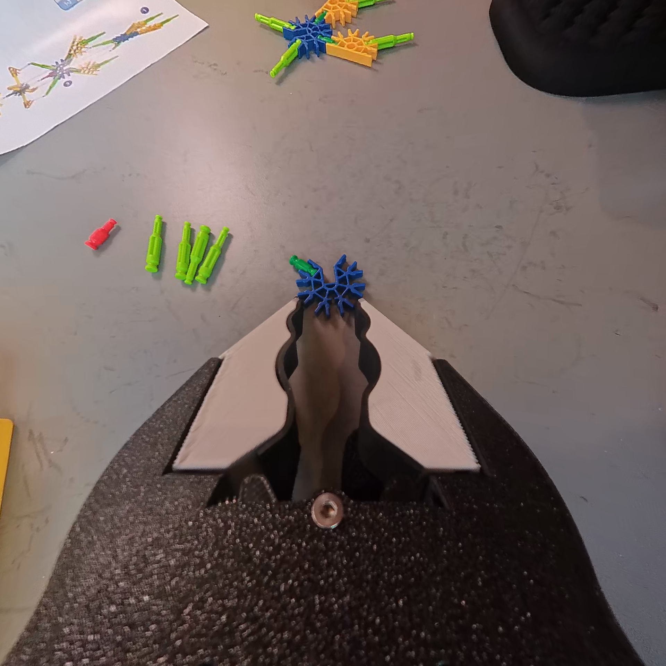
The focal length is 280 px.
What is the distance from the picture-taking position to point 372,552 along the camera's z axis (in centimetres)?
4.7

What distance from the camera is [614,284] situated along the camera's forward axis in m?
0.152

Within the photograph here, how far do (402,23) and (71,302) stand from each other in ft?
1.009

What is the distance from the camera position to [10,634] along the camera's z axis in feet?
0.392

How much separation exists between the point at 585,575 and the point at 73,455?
0.196m

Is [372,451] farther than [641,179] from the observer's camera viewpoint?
No

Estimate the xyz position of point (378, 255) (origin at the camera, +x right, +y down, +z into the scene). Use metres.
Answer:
(0.026, -0.046, 0.163)

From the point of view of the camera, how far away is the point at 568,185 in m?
0.170

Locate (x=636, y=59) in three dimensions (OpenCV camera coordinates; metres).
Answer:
(0.189, -0.171, 0.175)

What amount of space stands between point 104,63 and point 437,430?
344mm

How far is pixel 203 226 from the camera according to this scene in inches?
6.57

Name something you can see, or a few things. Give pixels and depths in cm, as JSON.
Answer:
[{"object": "short dark green rod", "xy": [302, 266], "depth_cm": 15.7}, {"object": "blue snowflake-shaped connector", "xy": [330, 286], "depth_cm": 15.6}, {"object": "red rod", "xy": [100, 234], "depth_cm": 16.9}, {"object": "instruction sheet", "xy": [72, 54], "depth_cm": 22.1}, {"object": "grey table", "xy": [450, 216], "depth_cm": 16.8}]

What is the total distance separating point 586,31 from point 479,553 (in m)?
0.293

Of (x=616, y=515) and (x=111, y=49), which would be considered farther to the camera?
(x=111, y=49)

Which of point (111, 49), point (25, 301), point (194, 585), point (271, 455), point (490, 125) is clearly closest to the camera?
point (194, 585)

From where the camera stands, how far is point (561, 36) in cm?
17.8

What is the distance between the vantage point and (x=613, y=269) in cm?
15.4

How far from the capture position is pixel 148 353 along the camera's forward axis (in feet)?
0.500
